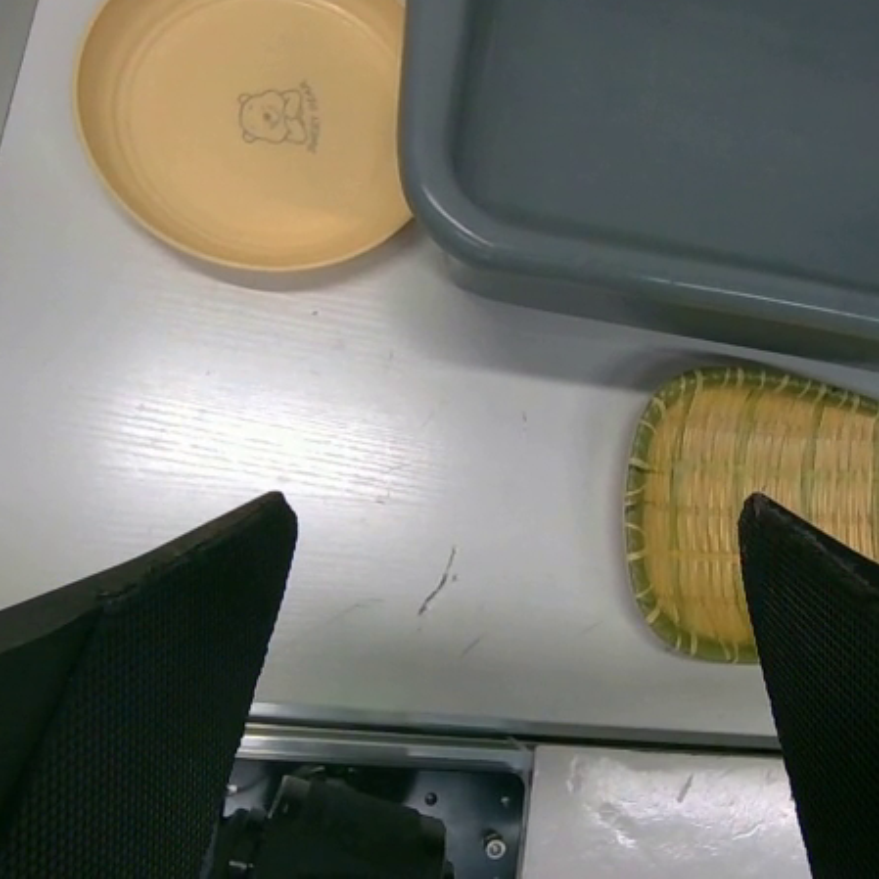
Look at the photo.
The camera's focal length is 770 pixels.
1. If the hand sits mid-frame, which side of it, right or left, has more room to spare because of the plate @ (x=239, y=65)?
right
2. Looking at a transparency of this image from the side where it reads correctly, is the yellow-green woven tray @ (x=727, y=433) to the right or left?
right
